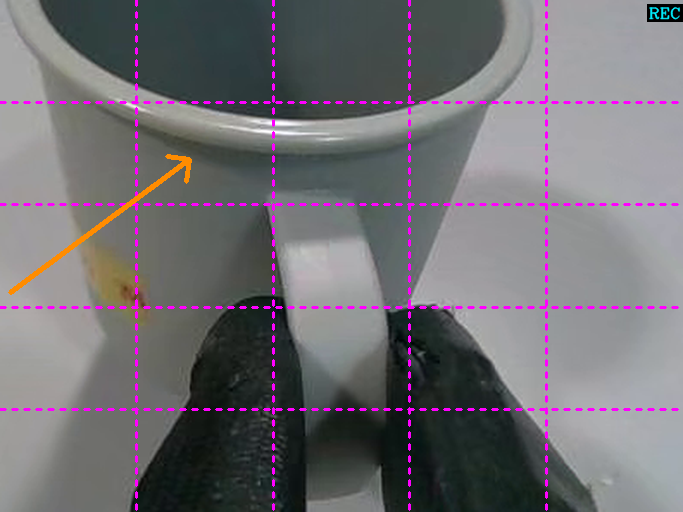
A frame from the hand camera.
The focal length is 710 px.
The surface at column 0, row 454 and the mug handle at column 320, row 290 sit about 12.6 centimeters from each other.
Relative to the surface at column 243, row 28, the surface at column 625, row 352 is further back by 5.6 centimeters.
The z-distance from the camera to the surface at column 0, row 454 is 16.6 centimeters.
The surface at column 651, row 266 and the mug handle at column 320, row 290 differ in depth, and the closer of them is the mug handle at column 320, row 290.
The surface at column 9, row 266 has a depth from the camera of 20.4 centimeters.
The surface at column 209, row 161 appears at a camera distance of 9.0 centimeters.
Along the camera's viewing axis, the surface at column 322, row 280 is 8.3 centimeters out.
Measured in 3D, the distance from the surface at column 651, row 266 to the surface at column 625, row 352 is 3.8 centimeters.
